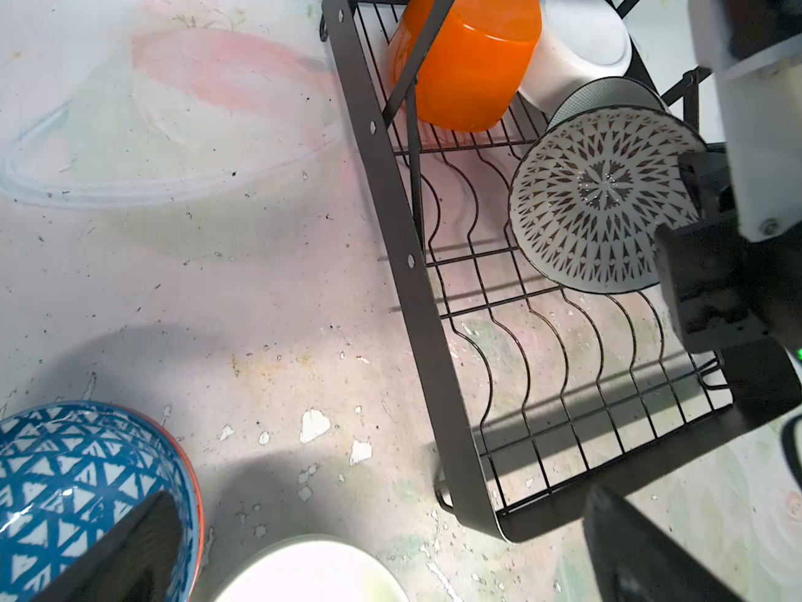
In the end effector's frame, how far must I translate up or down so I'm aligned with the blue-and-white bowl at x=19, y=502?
9.9 centimetres down
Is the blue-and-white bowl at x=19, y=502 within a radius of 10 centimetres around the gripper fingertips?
no
